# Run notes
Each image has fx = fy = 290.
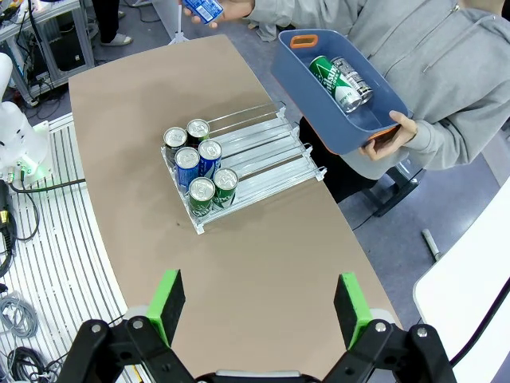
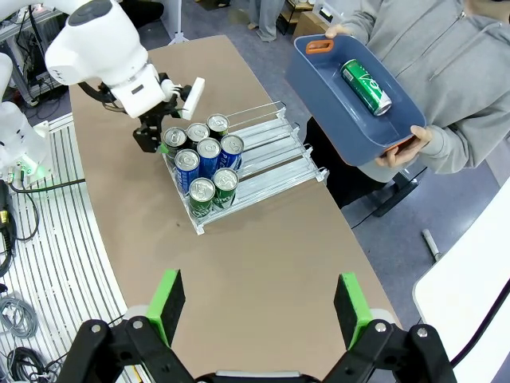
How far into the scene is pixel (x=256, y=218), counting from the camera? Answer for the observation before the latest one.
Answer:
It's about 70.9 cm away.
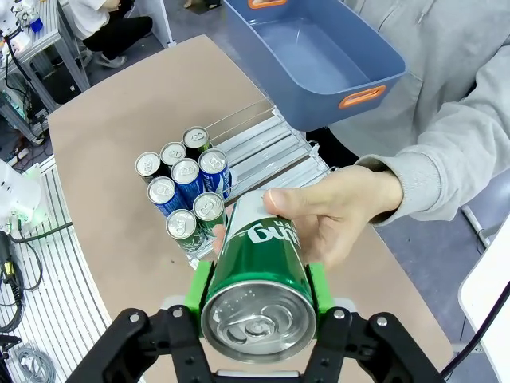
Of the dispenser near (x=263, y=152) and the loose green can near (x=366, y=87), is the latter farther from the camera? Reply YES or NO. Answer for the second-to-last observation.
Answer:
NO
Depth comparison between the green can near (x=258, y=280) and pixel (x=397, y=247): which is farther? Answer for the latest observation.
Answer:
Pixel (x=397, y=247) is the farther one.
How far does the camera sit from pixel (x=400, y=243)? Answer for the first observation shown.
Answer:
Its depth is about 181.6 cm.
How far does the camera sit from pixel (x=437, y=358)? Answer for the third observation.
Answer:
Roughly 49.2 cm.
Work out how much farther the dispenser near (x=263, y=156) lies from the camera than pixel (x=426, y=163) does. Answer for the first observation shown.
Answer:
By about 19.1 cm.
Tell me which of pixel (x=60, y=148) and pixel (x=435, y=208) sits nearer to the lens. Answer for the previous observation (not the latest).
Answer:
Pixel (x=60, y=148), by the look of it.
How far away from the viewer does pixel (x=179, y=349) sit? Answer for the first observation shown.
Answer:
It's roughly 56.3 cm from the lens.
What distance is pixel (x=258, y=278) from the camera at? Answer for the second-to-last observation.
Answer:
It's roughly 65.6 cm from the lens.
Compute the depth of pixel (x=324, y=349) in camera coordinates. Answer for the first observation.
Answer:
Roughly 61.6 cm from the viewpoint.
